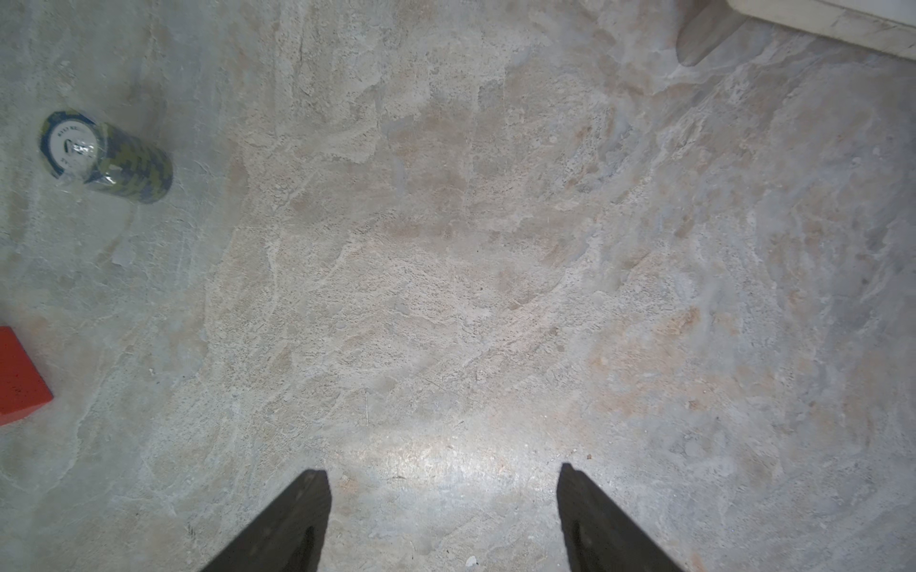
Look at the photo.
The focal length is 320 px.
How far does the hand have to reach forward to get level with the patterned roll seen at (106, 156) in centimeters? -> 13.0 centimetres
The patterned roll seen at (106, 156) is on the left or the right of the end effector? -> left
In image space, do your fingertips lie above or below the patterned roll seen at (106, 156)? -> below
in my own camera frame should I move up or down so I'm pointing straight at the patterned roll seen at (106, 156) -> up
